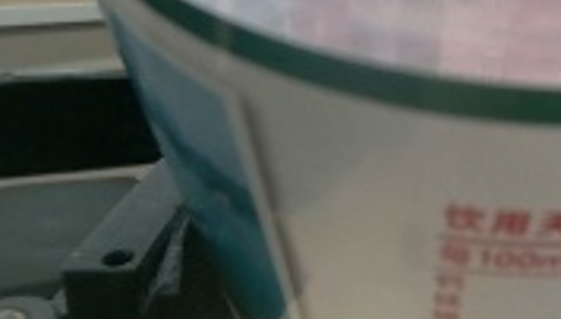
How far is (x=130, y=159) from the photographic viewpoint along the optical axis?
1089 mm

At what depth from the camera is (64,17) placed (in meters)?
1.57

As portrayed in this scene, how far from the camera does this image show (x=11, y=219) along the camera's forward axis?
1279mm

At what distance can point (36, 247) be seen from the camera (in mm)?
1200

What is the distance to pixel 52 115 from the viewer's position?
0.97 m

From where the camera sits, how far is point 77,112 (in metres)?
0.98

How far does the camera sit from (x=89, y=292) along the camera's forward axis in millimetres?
72

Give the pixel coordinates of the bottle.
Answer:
(543,235)
